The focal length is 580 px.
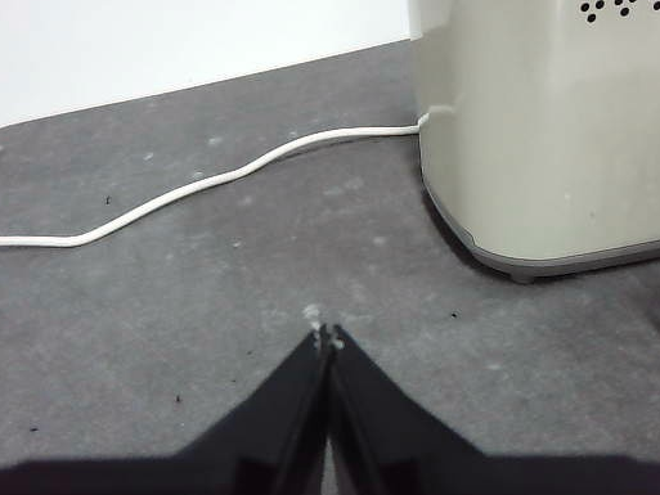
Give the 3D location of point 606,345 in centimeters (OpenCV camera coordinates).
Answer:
(12.8, 4.5, 27.5)

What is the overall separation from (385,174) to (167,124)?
28.8cm

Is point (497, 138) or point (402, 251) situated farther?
point (402, 251)

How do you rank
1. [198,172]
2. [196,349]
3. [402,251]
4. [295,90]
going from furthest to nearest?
[295,90], [198,172], [402,251], [196,349]

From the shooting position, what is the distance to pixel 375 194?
0.428 meters

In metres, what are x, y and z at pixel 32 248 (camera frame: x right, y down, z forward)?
(-0.225, 0.001, 0.445)

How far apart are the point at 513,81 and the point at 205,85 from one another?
54.2cm

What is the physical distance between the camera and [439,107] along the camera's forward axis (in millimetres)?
312

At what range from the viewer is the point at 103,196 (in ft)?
1.647

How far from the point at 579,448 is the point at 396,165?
0.274 meters

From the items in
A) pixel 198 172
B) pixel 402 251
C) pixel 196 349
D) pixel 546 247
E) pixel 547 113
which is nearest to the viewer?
pixel 547 113

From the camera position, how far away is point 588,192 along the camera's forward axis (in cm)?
27.2

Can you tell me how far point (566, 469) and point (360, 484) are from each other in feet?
0.127

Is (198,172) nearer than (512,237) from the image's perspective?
No

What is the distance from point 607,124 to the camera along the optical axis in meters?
0.252

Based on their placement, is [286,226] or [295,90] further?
[295,90]

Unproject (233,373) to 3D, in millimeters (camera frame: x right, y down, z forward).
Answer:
(-49, 64, 300)

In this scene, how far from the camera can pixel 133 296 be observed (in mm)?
370

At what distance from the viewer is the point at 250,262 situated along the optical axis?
15.01 inches

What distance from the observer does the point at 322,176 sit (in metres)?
0.466

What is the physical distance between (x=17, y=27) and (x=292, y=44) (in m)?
0.317

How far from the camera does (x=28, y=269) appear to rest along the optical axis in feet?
1.381

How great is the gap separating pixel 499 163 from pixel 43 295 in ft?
0.989
